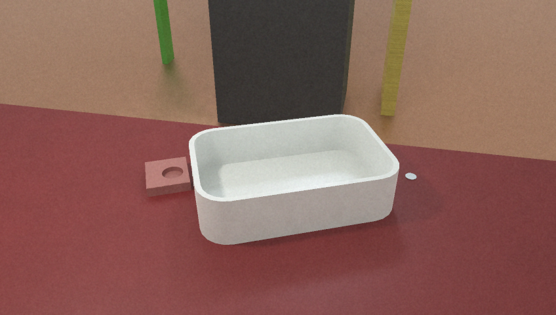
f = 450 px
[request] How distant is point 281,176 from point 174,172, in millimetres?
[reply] 177
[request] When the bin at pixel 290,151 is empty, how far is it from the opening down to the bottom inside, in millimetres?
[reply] 67
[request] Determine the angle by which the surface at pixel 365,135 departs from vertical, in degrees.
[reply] 0
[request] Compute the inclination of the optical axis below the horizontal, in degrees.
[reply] 33
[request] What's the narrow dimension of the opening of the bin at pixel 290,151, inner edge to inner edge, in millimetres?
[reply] 178
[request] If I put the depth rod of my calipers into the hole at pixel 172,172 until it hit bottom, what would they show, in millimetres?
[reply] 9
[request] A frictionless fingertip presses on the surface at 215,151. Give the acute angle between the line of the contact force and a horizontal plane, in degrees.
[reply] 0
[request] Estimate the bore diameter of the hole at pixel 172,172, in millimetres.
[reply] 34
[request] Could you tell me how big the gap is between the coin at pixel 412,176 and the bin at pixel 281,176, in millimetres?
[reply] 50
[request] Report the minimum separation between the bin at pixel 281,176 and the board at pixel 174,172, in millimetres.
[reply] 4
